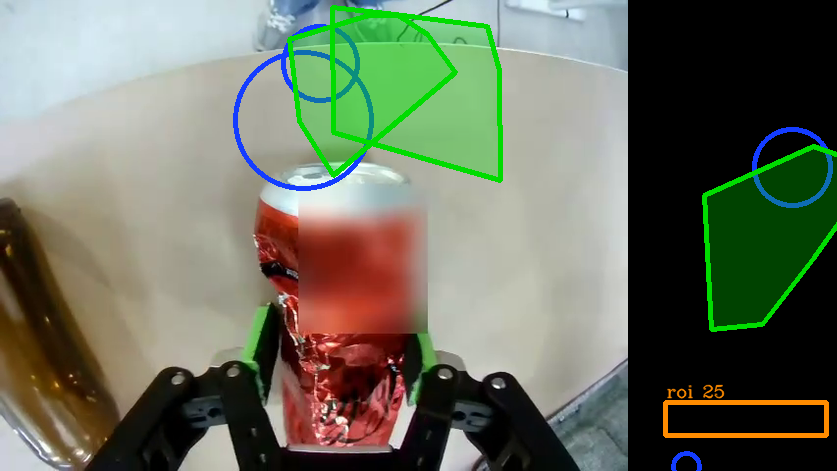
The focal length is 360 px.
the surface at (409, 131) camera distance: 0.137 m
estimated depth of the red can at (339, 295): 0.113 m
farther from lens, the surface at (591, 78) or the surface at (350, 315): the surface at (591, 78)
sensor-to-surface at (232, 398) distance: 0.093 m
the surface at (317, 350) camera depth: 0.121 m
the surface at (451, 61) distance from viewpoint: 0.129 m
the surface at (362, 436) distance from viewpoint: 0.135 m
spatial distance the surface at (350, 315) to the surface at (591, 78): 0.190 m
